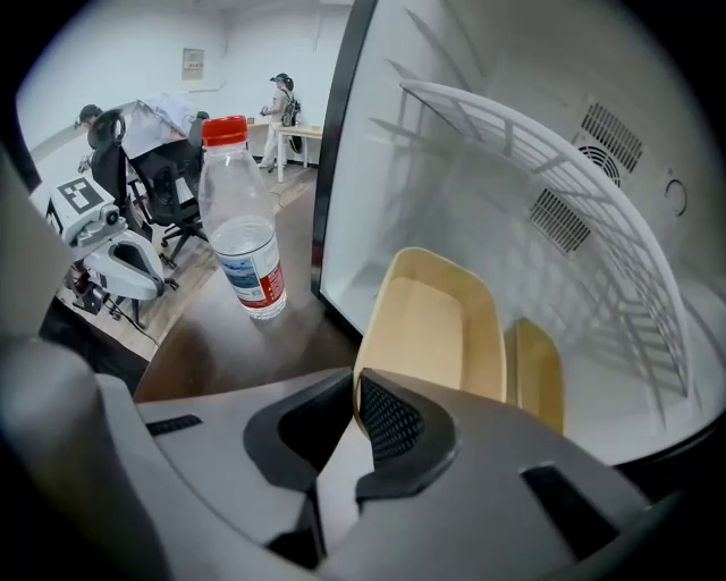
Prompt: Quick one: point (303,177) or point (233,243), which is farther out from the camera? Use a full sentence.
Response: For point (233,243) versus point (303,177), the deeper object is point (303,177).

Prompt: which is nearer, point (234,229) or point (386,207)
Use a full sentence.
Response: The nearer to the camera, of point (234,229) and point (386,207), is point (234,229).

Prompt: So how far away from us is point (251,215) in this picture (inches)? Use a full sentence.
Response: The z-distance from the camera to point (251,215) is 4.5 in.

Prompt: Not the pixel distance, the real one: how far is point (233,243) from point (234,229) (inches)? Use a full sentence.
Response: Between point (233,243) and point (234,229), the distance is 0.5 in.

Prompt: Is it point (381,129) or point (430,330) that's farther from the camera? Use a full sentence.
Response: Comparing how far point (381,129) and point (430,330) are from the camera, the farther is point (430,330).

